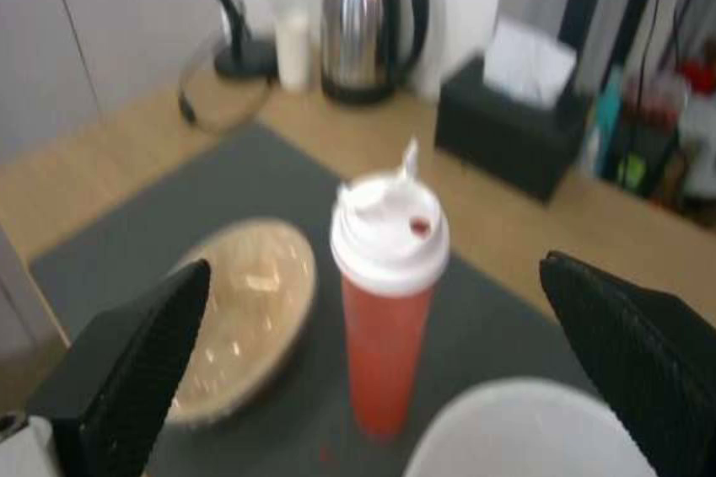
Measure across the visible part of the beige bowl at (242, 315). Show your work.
Real size ≈ 18.1 cm
Edge pixels: (239, 406), (247, 221)
Size in pixels = √((247 − 239)² + (406 − 221)²) = 185 px
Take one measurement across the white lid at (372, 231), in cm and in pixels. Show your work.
Real size ≈ 8.3 cm
Edge pixels: (332, 247), (439, 206)
Size in pixels = √((439 − 332)² + (247 − 206)²) = 115 px
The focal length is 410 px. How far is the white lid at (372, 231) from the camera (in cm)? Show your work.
Depth = focal length × real size ÷ size in pixels = 410 × 8.3 ÷ 115 = 29.6 cm
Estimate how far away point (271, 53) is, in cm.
88.9
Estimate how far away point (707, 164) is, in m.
1.480
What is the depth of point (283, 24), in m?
0.790
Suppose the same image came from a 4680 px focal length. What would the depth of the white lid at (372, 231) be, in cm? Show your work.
Depth = focal length × real size ÷ size in pixels = 4680 × 8.3 ÷ 115 = 337.8 cm
